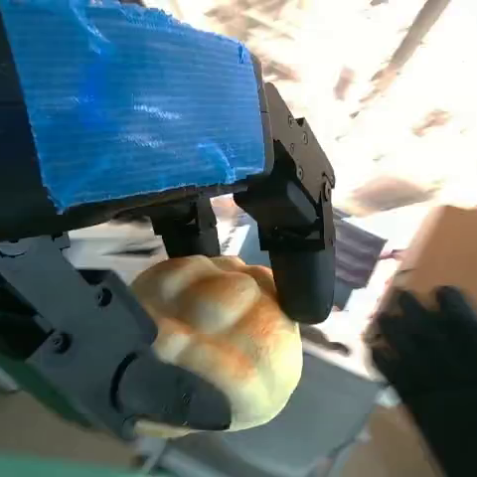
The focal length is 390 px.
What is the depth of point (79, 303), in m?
0.069
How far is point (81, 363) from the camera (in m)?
0.069
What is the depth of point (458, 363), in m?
0.283
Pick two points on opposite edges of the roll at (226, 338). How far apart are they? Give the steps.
True size ~ 5.9 cm
Edges: (186, 257), (267, 421)
Size in pixels = sqrt((267 - 186)**2 + (421 - 257)**2) = 183 px
